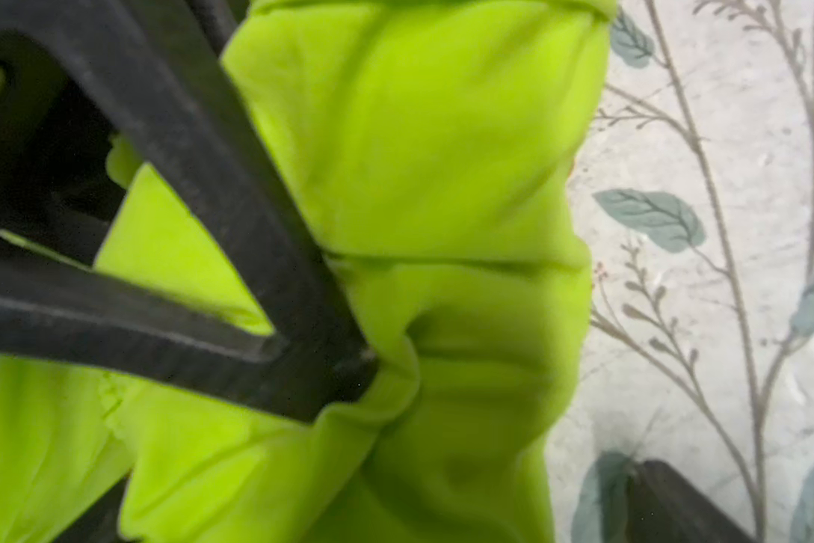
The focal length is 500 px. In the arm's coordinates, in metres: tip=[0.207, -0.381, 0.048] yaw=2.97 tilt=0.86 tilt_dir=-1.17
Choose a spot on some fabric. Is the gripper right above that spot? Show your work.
Fabric: at (417, 51)
Where the gripper would land: (395, 486)
Gap right in the picture ≈ 0.027 m
Gap up in the picture ≈ 0.059 m
Picture right, in the arm's axes = (cos(yaw), sin(yaw)) = (cos(2.97), sin(2.97)) = (-0.985, 0.171)
Picture up, in the arm's axes = (-sin(yaw), cos(yaw)) = (-0.171, -0.985)
Move = gap right × picture right + gap up × picture up = 0.027 × (-0.985, 0.171) + 0.059 × (-0.171, -0.985) = (-0.037, -0.053) m
Target = tip + move = (0.207, -0.381) + (-0.037, -0.053) = (0.170, -0.434) m
Length of the move = √((-0.037)² + (-0.053)²) = 0.065 m
Lined up (within 0.02 m)? 0.065 ≥ 0.02, so no
